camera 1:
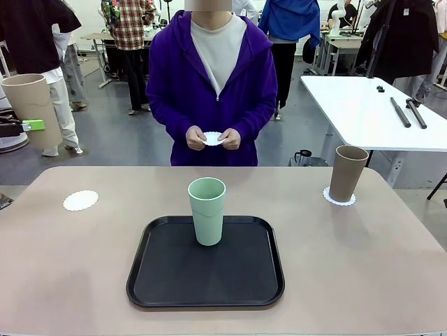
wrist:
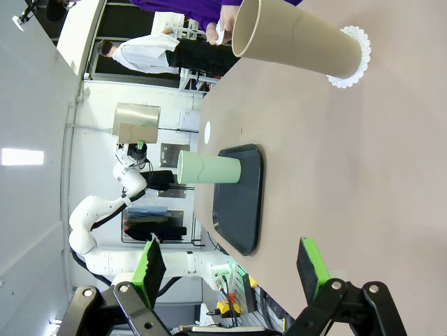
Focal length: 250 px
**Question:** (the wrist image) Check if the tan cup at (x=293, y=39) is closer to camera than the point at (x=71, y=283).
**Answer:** Yes

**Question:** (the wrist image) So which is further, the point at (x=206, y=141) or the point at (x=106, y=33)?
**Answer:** The point at (x=106, y=33)

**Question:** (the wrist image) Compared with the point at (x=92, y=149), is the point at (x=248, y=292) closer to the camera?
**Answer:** Yes

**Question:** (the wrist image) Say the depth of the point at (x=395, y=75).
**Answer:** 23 cm

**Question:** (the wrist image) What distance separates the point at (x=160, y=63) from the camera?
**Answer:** 235 cm

